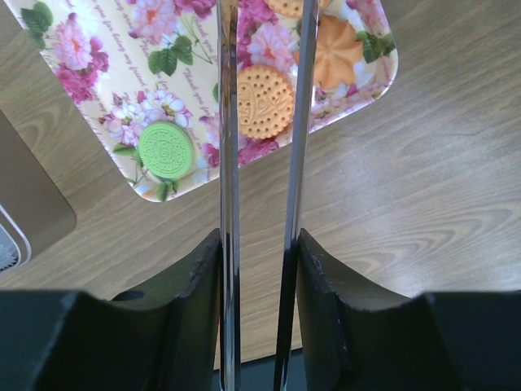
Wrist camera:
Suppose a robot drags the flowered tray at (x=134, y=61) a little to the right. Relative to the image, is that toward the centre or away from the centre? toward the centre
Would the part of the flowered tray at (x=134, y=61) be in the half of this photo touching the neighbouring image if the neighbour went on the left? yes
